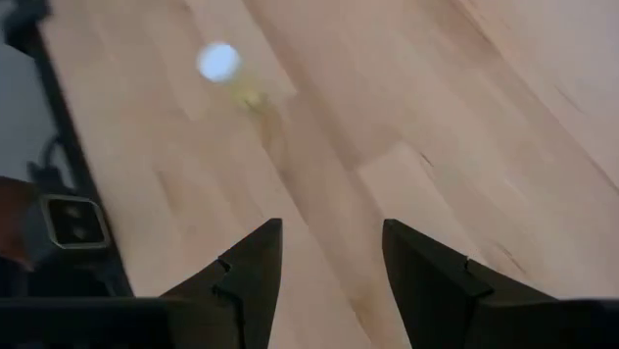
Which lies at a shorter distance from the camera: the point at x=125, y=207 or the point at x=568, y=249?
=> The point at x=568, y=249.
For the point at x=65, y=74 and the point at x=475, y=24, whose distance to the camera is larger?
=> The point at x=65, y=74.
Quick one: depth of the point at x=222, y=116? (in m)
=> 0.272 m.
